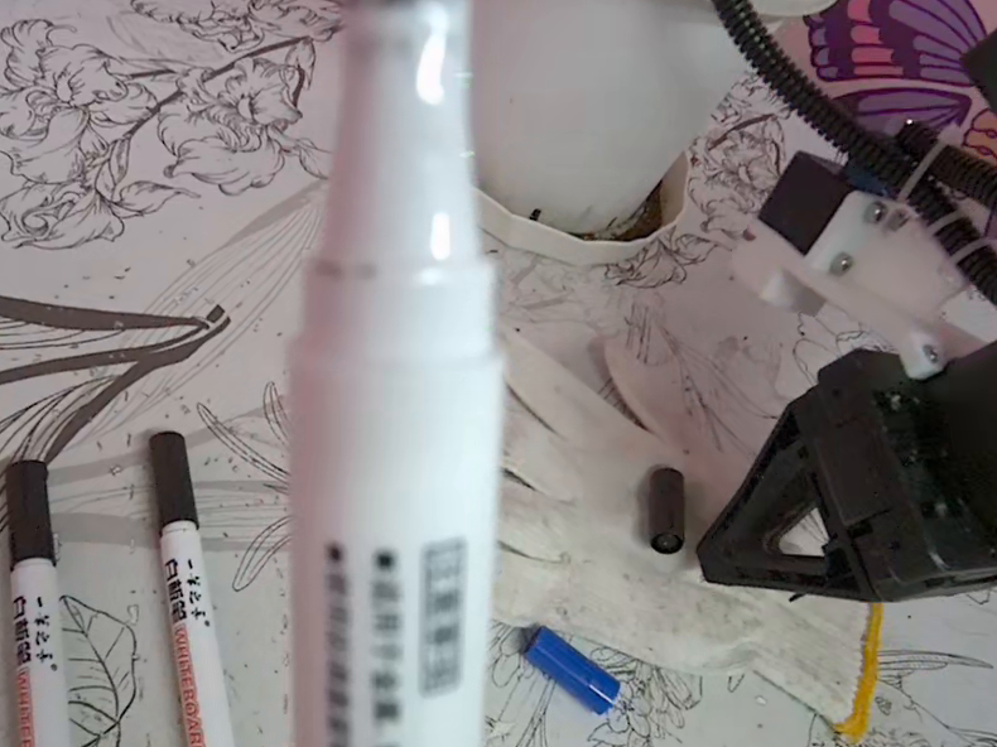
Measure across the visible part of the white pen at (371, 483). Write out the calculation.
Real size ~ 1.3 cm
Edge pixels: (290, 481), (498, 487)
Size in pixels = sqrt((498 - 290)**2 + (487 - 481)**2) = 208 px
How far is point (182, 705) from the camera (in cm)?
27.1
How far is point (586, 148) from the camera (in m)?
0.384
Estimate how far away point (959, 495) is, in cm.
25.0
